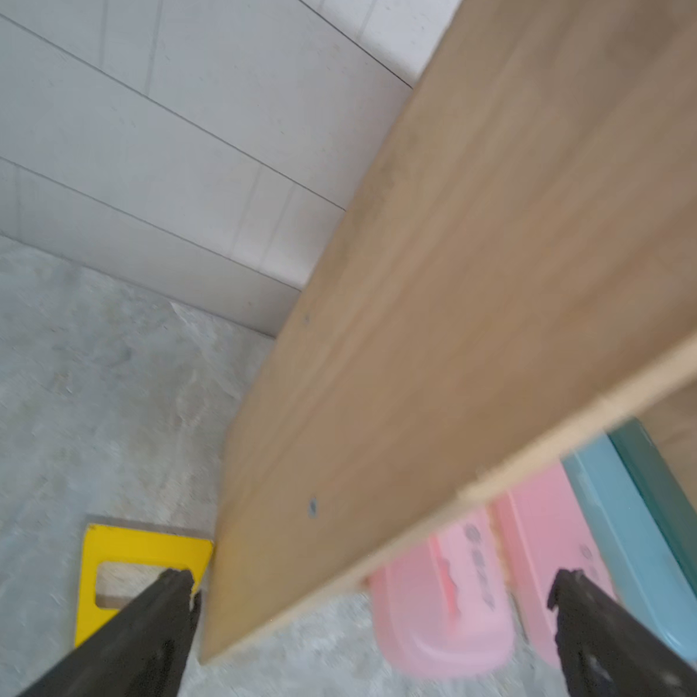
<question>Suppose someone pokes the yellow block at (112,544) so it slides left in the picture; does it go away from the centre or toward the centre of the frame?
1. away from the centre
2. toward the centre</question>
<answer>1. away from the centre</answer>
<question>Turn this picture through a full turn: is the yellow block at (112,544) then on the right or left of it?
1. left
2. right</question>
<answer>1. left</answer>
